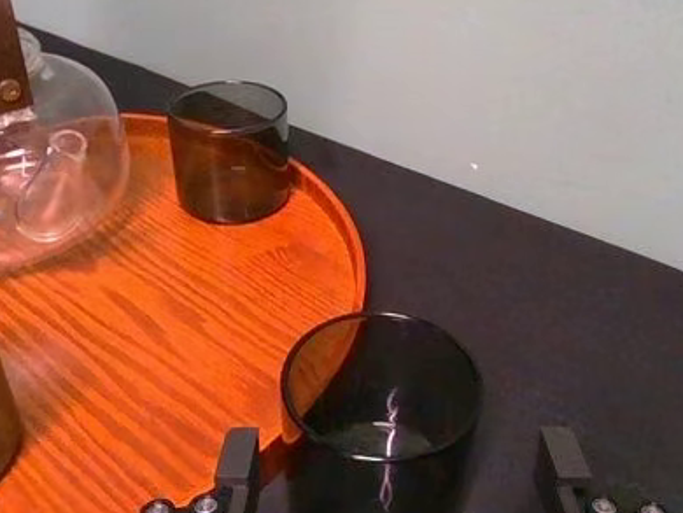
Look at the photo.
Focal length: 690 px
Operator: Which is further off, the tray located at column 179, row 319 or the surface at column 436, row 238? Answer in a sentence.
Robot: Comparing the tray located at column 179, row 319 with the surface at column 436, row 238, the object at greater depth is the surface at column 436, row 238.
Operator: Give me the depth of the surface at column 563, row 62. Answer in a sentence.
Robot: Judging by eye, the surface at column 563, row 62 is 36.3 centimeters from the camera.
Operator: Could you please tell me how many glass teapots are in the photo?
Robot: There is one glass teapot, partly in view.
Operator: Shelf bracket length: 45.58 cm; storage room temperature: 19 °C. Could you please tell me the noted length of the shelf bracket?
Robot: 45.58 cm
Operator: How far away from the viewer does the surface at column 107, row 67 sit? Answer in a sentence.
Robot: The surface at column 107, row 67 is at a depth of 58.6 centimeters.
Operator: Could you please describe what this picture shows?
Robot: A robot's gripper is positioned around a dark, see-through cup at the edge of a round orange wooden tray, with another dark cup and part of a clear glass vessel farther back.
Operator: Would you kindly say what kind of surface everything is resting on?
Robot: Everything is resting on a dark, flat surface beside a pale wall.
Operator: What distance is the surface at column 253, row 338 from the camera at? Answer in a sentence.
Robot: From the viewpoint of this photo, the surface at column 253, row 338 is 31.1 centimeters away.
